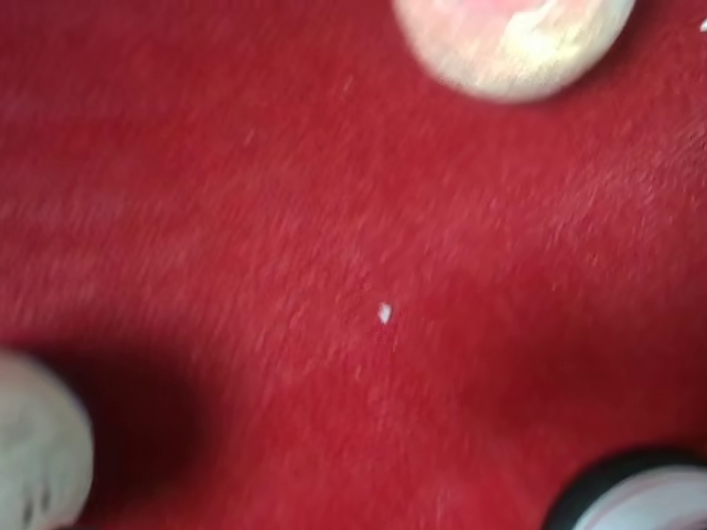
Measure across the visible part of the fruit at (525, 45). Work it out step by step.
Actual span ≈ 5.7 cm
Edge pixels: (410, 45), (610, 45)
Span in pixels = 610 - 410 = 200 px
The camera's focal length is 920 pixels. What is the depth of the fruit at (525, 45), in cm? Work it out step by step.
Depth = focal length · actual span / span in pixels = 920 · 5.7 / 200 = 26.2 cm
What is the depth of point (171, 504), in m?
0.306
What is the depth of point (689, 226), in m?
0.316
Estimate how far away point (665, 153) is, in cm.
31.1
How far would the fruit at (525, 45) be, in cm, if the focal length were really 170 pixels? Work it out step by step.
Depth = focal length · actual span / span in pixels = 170 · 5.7 / 200 = 4.8 cm
